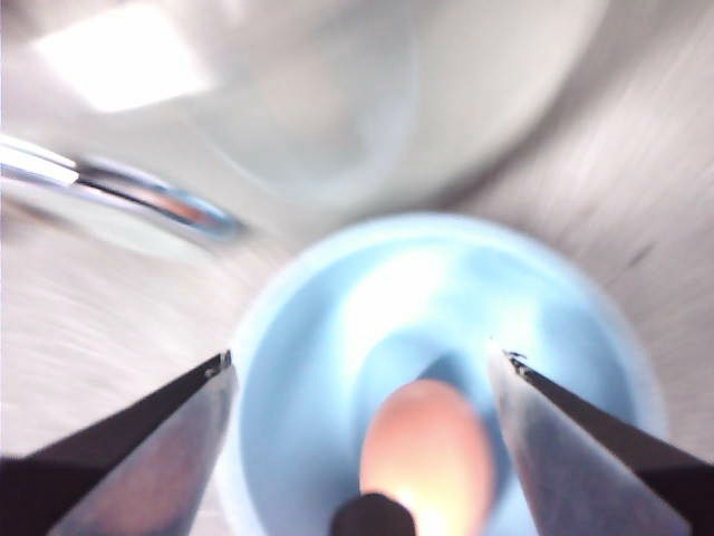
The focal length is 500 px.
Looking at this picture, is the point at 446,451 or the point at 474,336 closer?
the point at 446,451

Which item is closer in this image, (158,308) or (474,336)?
(474,336)

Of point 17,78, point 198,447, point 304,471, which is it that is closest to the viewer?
point 198,447

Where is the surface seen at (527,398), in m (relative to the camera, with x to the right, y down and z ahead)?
(0.035, 0.029, 0.110)

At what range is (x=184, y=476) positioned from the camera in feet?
0.33

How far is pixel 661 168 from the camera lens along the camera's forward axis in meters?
0.18

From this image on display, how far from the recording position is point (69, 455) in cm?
7.8

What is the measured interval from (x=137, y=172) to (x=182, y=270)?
119mm

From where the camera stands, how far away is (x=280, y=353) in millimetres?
162

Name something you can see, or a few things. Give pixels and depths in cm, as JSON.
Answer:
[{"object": "plate", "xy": [335, 335], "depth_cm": 17.4}, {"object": "egg", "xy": [431, 452], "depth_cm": 15.5}]

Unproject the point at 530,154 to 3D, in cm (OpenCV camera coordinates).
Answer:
(6.1, -4.2, 18.8)

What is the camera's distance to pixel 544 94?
18.8 cm

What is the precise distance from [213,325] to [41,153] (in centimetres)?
12.5

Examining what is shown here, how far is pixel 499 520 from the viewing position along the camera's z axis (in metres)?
0.17

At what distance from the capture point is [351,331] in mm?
176

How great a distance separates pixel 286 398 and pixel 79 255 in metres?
0.12

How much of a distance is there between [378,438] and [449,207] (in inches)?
3.40

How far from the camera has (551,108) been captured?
188 mm
